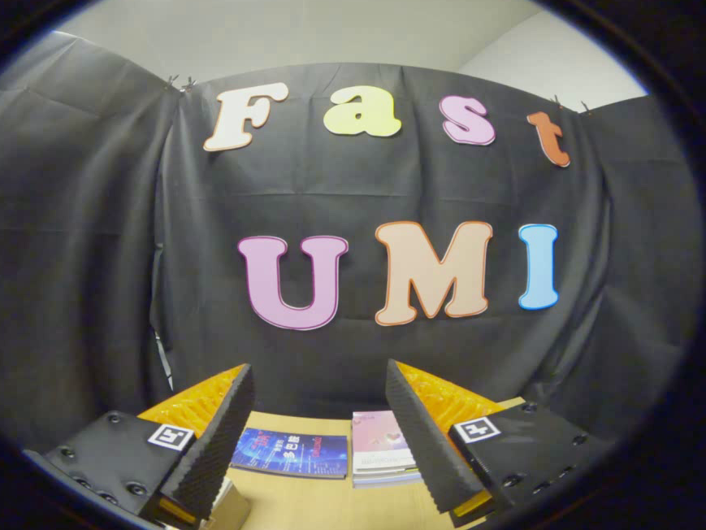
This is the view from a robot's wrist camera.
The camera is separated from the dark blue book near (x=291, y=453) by 44 cm.
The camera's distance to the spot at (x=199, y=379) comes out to 71 cm.
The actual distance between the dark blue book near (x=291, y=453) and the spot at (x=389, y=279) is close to 57 cm.
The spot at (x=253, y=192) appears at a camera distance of 73 cm.
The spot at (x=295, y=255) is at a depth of 73 cm.
